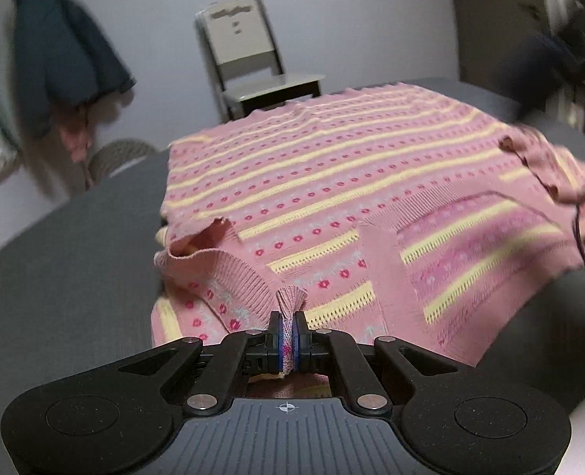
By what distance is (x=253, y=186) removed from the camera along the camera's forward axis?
327mm

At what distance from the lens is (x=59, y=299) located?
0.249 m

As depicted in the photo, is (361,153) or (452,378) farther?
(361,153)

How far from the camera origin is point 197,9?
3.729 feet

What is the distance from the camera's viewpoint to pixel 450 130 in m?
0.371

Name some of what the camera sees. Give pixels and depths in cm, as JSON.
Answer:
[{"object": "single pale chair", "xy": [249, 57], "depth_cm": 137.7}]

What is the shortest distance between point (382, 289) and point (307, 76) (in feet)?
4.280

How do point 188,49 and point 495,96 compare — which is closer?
point 495,96

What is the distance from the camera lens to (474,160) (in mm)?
297

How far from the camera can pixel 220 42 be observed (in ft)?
4.075

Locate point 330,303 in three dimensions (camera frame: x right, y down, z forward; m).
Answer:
(0.025, 0.042, 0.184)

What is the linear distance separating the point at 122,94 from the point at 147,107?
0.541 feet

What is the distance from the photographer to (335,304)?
183 mm

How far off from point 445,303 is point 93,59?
153.9 centimetres

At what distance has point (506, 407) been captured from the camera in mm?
48

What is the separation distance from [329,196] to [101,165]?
61.79 inches

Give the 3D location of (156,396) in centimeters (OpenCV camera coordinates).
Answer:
(-3.3, 3.9, 5.9)

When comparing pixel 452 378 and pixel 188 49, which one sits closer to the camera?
pixel 452 378
